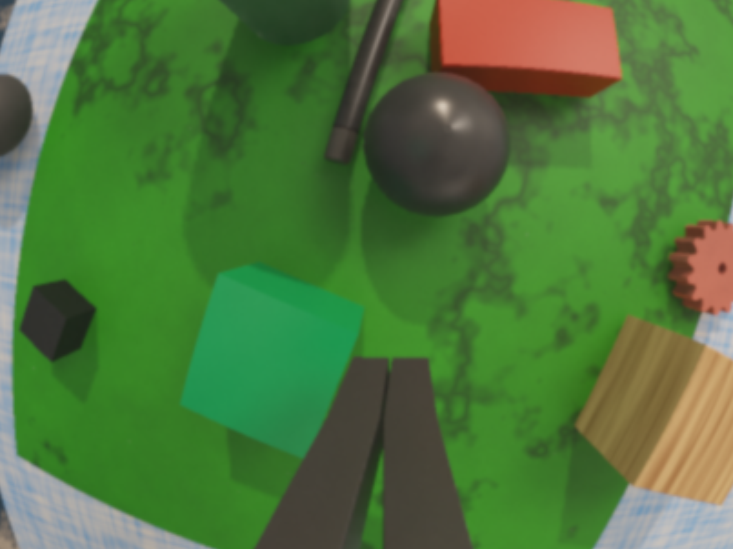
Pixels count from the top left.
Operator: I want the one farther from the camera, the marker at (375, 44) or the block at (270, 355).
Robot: marker
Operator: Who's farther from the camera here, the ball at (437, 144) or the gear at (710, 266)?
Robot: gear
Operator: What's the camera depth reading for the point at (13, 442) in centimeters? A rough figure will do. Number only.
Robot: 20
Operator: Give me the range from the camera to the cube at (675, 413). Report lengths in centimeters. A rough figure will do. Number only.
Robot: 13
